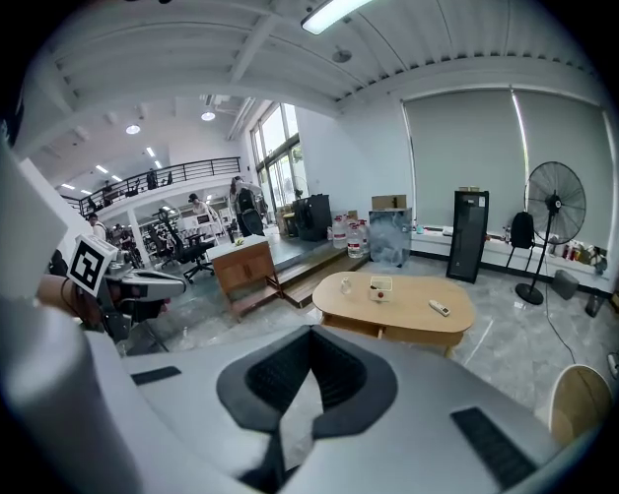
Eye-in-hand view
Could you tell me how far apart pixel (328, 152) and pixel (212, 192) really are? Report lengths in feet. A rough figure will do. 19
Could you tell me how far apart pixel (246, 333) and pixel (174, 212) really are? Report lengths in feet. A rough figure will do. 23
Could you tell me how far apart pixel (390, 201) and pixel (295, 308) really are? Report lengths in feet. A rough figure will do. 7
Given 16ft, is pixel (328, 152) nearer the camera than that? yes
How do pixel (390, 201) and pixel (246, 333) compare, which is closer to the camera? pixel (246, 333)
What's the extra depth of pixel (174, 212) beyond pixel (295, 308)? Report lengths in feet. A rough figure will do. 12
